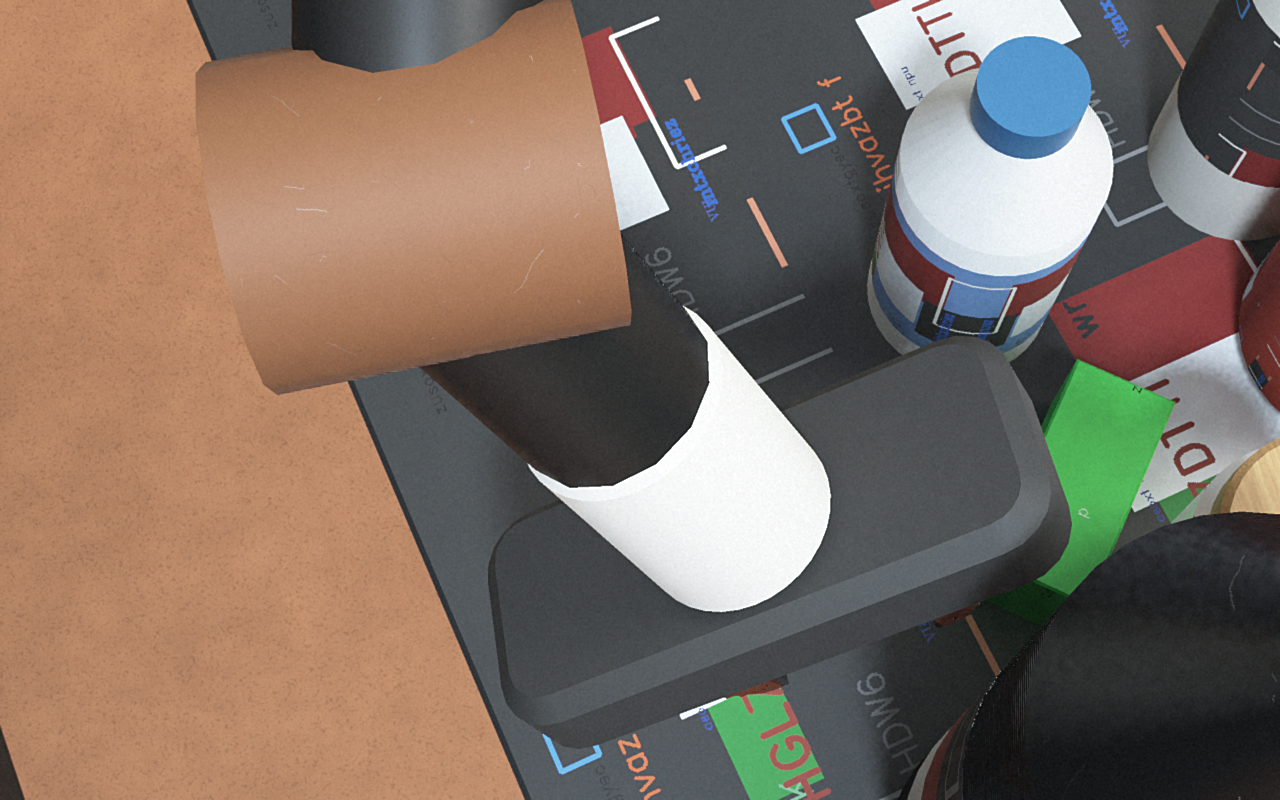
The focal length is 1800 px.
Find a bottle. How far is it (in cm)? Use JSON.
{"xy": [990, 200], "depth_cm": 49.6}
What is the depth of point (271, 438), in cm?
142.4
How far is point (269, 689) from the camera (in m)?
1.358
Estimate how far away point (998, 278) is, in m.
0.520
